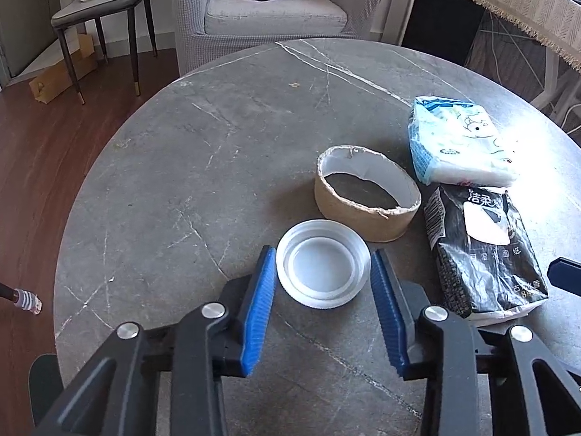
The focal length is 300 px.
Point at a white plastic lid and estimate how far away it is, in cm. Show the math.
Pixel: (324, 264)
Endpoints: (323, 219), (323, 308)
Size in pixels = 308 - 219 = 89 px
Actual size ≈ 3.9 cm
Distance from the camera = focal length * actual size / size in pixels = 300 * 3.9 / 89 = 13.1 cm
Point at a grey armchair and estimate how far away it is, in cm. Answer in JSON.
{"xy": [216, 24], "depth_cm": 79.4}
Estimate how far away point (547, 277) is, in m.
0.13
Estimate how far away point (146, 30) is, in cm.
121.8
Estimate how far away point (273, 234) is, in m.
0.14
